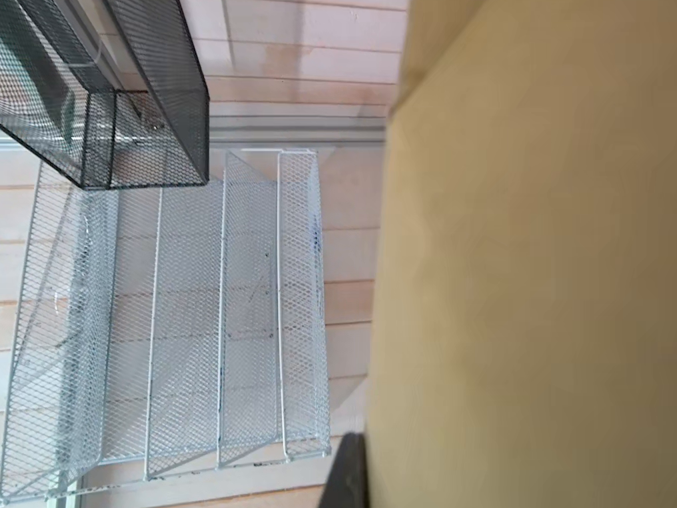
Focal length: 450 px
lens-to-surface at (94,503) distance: 59.3 cm
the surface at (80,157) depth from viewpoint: 46.7 cm
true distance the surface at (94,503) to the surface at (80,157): 38.7 cm
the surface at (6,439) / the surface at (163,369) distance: 16.9 cm
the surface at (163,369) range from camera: 59.8 cm
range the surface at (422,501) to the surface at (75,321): 58.2 cm
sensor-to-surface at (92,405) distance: 57.2 cm
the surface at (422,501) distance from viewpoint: 7.1 cm
